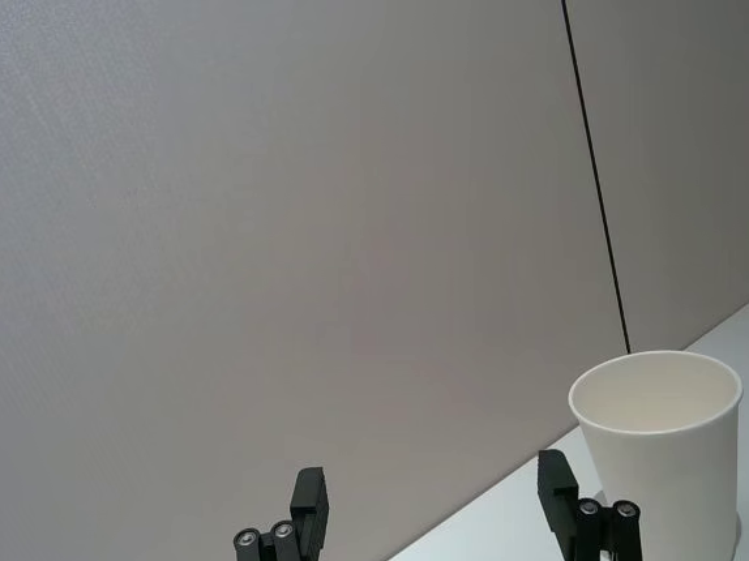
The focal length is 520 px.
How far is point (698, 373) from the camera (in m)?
0.30
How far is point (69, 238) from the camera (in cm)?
26.6
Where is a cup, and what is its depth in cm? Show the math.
Location: (658, 457)
Edges: (594, 464), (736, 469)
Size in pixels = sqrt((736 - 594)**2 + (469 - 464)**2) = 142 px
True size ~ 7.4 cm
Distance = focal length * true size / size in pixels = 520 * 7.4 / 142 = 27.1 cm
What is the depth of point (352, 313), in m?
0.35
